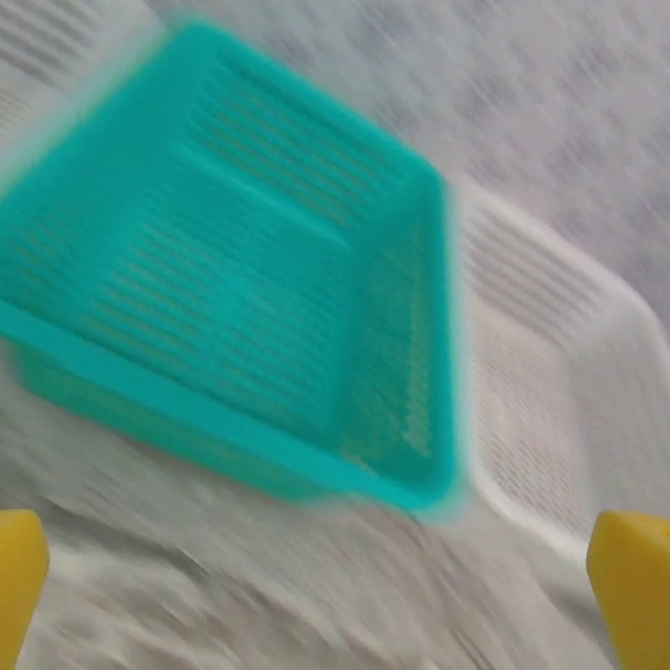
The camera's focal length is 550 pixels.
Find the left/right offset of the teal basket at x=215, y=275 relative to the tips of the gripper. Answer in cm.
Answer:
7.7 cm left
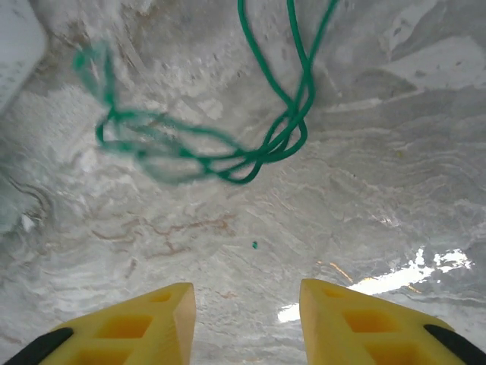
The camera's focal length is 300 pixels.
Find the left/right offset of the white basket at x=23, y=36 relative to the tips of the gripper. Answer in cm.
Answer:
15.1 cm left
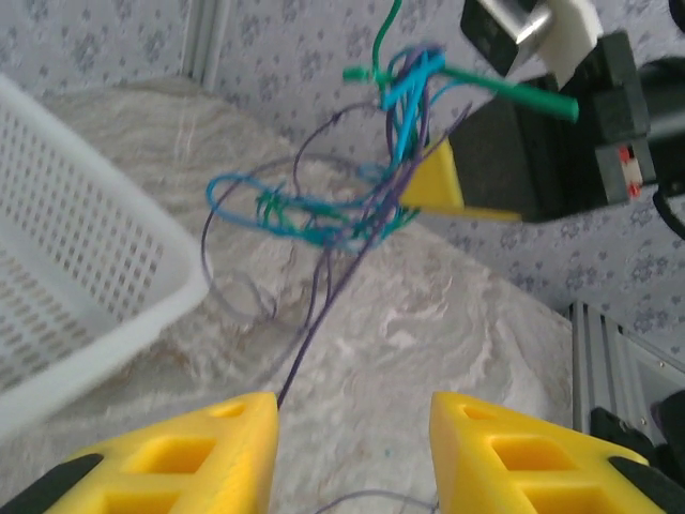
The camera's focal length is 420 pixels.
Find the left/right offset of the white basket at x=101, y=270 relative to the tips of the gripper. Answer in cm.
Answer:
18.2 cm left
